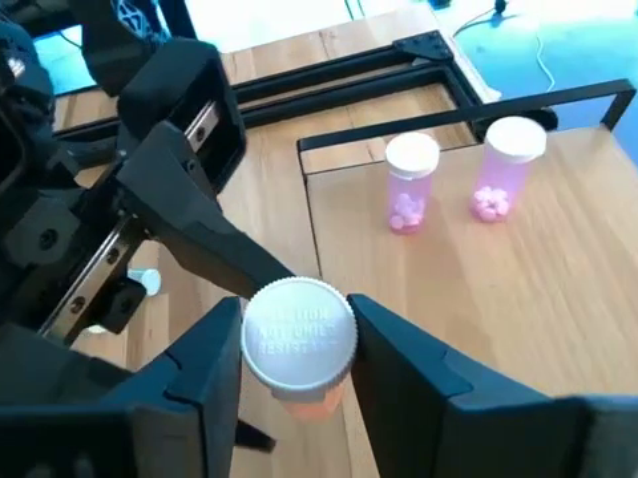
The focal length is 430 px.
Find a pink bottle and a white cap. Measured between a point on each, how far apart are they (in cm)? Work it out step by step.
Pink bottle: pixel (516, 137), depth ≈ 21.2 cm
White cap: pixel (299, 331), depth ≈ 9.4 cm
Gap across the image ≈ 13.9 cm
Depth gap = 21.2 - 9.4 = 11.8 cm
Distance = √(gap across the image² + depth gap²) = √(13.9² + 11.8²) = 18.2 cm
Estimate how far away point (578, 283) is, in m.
0.225
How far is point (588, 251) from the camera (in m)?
0.233
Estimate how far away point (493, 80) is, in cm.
168.5
